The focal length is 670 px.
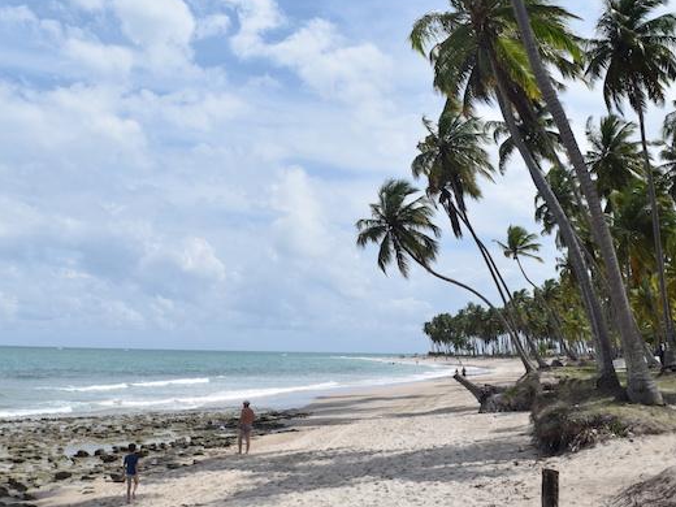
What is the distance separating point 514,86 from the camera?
1935cm

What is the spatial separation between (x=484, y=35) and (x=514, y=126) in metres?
2.55

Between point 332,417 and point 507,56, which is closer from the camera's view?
point 507,56

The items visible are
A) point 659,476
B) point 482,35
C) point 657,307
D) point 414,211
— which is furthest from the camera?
point 657,307

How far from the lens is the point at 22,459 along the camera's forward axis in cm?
1851

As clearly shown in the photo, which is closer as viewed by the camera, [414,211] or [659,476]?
[659,476]

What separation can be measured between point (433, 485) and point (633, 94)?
18969 mm

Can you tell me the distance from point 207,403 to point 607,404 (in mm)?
27589

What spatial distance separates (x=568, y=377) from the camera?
67.9ft

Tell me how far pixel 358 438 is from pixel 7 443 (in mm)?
11467

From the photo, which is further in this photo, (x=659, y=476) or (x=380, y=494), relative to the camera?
(x=380, y=494)

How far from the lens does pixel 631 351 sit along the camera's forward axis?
46.0 ft

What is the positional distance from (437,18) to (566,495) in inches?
539

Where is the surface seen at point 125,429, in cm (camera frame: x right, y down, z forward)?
(-800, 661, 2515)

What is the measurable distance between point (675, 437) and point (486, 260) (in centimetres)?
2187

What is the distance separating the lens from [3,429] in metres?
25.1

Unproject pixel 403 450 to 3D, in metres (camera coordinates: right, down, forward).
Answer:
(1.47, 4.45, 15.47)

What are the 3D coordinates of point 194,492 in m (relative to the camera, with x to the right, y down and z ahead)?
(-2.87, 4.75, 13.44)

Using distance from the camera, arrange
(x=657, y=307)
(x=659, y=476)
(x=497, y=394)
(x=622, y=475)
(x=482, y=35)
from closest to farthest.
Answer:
1. (x=659, y=476)
2. (x=622, y=475)
3. (x=482, y=35)
4. (x=497, y=394)
5. (x=657, y=307)

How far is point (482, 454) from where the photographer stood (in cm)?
1359

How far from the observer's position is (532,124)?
76.3 feet

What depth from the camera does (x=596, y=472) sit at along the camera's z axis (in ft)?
33.0

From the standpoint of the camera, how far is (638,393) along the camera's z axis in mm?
13945
